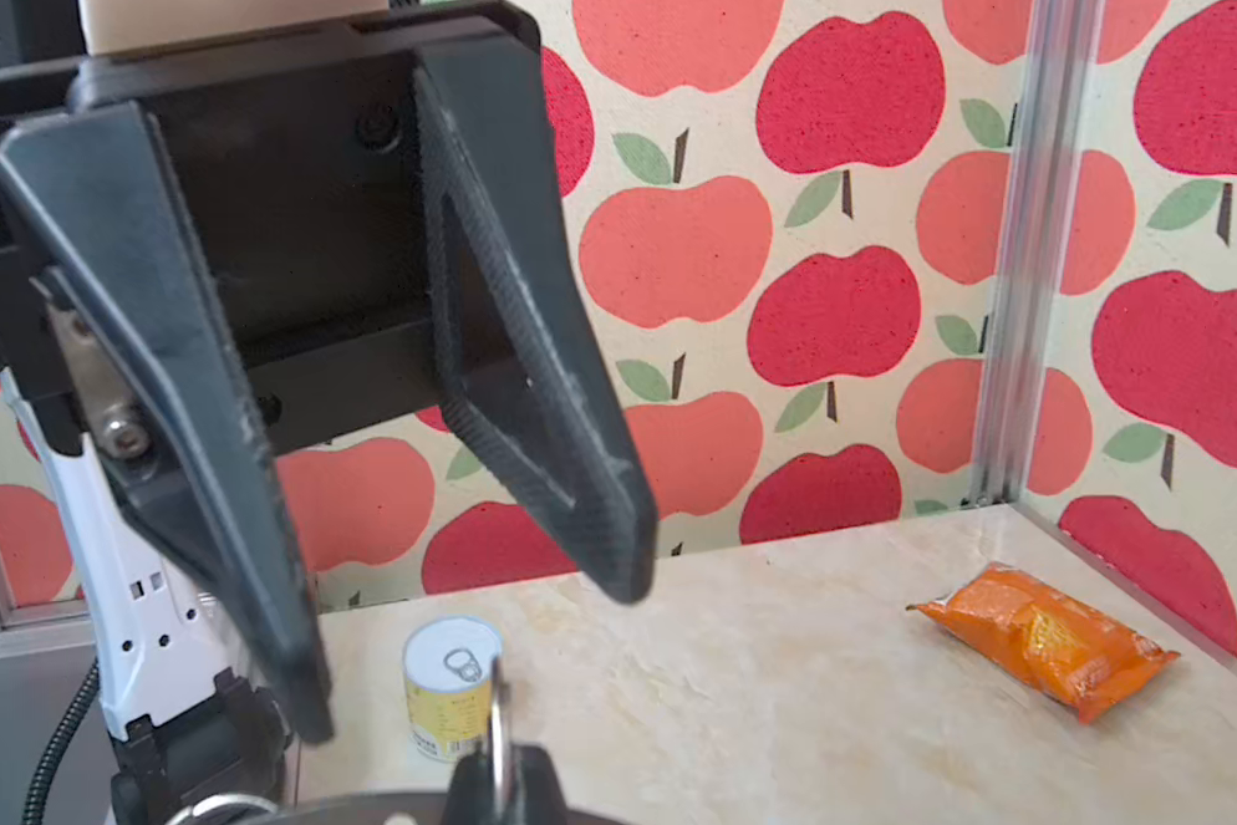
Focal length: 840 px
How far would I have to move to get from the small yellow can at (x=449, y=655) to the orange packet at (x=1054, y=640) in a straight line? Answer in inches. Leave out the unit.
17.4

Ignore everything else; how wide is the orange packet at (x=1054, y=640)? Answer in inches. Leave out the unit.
3.0

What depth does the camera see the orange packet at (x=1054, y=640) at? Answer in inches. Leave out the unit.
24.1

